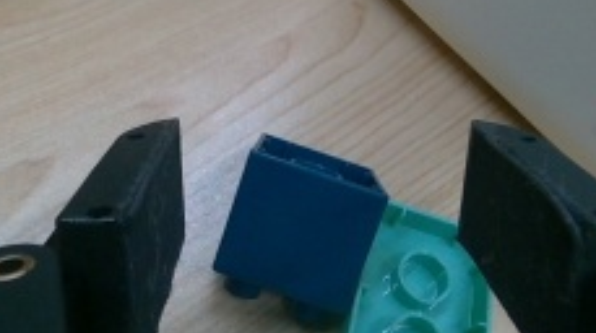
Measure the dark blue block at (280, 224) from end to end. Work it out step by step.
Physical span: about 3.0 cm
Endpoints: (231, 208), (364, 252)
Span in pixels = sqrt((364 - 231)^2 + (252 - 208)^2) = 140 px
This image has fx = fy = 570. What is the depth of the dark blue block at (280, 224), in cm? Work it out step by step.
Depth = focal length * physical span / span in pixels = 570 * 3.0 / 140 = 12.2 cm
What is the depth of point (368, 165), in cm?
16.3
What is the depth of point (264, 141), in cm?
13.8
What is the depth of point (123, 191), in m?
0.075
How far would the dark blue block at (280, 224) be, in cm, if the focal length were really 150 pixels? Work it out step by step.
Depth = focal length * physical span / span in pixels = 150 * 3.0 / 140 = 3.2 cm
